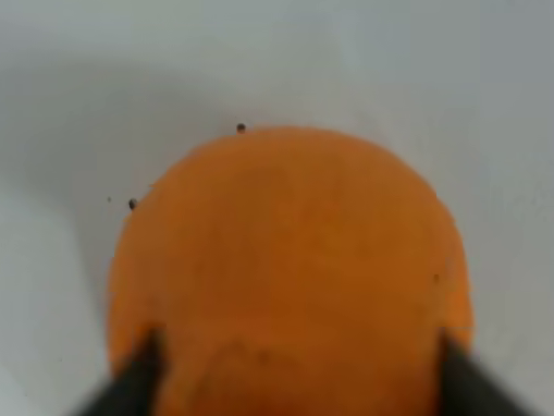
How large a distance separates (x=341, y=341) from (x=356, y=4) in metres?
0.09

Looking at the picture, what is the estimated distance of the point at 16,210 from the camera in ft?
0.51

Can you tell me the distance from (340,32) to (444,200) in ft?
0.16

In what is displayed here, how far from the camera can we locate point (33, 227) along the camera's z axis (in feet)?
0.51

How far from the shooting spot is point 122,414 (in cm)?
9.5

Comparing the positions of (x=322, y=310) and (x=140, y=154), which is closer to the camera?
(x=322, y=310)

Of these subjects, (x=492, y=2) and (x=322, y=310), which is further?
(x=492, y=2)

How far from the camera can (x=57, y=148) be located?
15.5 cm

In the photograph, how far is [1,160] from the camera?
0.15m

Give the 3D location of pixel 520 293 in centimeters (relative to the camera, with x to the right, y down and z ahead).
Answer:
(6.0, 2.1, 16.4)

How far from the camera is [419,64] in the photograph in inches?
6.27

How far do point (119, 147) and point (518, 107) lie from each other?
96 mm

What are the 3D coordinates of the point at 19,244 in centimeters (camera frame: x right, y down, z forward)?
(-6.0, 0.9, 15.6)

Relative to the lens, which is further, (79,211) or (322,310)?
(79,211)

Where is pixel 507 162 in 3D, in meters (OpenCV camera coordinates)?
(0.056, -0.011, 0.162)

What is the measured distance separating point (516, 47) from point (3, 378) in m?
0.14

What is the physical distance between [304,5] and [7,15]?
2.70 inches

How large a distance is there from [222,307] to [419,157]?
7.4 centimetres

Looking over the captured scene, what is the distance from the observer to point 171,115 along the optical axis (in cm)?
15.6

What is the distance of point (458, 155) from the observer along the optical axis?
6.33 inches

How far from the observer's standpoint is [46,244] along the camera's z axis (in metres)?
0.16
